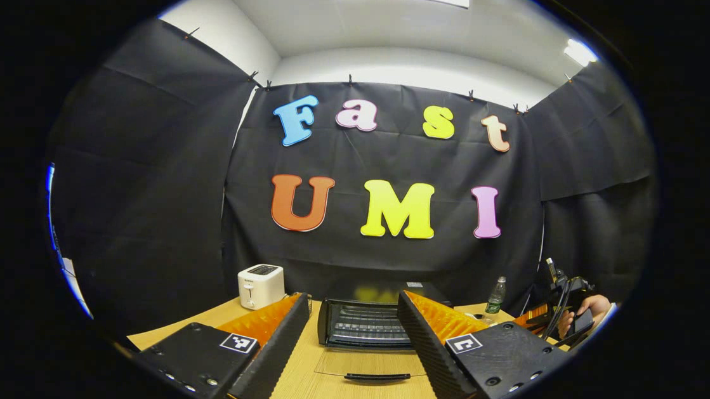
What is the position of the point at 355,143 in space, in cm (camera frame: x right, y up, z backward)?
(0.3, 32.4, -99.0)

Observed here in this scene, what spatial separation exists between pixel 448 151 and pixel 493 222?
0.475 metres

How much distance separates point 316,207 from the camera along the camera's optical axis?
91.6 centimetres

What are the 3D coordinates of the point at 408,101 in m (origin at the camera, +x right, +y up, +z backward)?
(0.312, 0.653, -1.034)

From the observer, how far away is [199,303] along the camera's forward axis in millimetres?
621

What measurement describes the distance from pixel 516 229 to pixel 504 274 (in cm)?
27.9

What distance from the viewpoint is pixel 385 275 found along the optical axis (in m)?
0.819

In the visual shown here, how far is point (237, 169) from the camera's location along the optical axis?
0.920 meters

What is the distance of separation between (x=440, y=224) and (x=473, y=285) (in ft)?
1.281

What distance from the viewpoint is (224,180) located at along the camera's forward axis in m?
0.888

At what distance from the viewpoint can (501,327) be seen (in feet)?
0.192

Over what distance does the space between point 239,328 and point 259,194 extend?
0.947 meters

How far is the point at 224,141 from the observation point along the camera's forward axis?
85.1cm

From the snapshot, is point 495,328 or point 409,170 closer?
point 495,328

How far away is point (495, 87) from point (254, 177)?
1839mm

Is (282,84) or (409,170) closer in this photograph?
(409,170)

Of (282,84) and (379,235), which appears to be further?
(282,84)

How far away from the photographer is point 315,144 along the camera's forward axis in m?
0.998

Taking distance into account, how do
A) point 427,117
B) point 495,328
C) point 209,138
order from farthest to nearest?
point 427,117 → point 209,138 → point 495,328

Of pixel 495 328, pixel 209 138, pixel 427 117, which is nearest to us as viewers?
pixel 495 328

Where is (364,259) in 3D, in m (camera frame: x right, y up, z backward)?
(0.041, -0.293, -0.843)

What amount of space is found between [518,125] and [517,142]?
0.533 feet

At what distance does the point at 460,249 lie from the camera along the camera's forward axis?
81.7 centimetres
